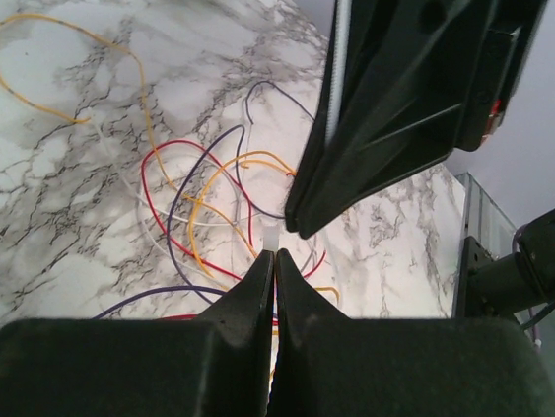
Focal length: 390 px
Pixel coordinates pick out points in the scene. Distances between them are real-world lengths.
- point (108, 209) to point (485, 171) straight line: 68.3 centimeters.
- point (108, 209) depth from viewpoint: 23.5 centimeters.
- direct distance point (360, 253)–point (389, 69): 26.5 centimeters.
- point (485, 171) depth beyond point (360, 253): 33.8 centimeters.
